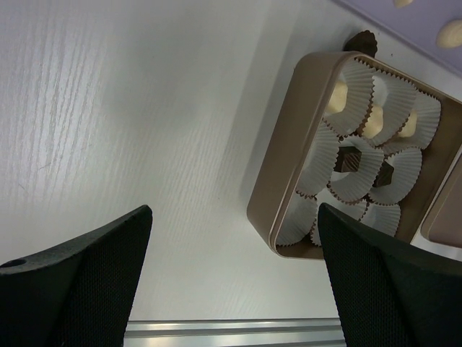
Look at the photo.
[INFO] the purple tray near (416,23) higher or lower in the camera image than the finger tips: higher
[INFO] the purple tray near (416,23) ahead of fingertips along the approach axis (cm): 21.8
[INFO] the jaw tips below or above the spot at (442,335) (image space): above
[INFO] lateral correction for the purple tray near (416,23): right
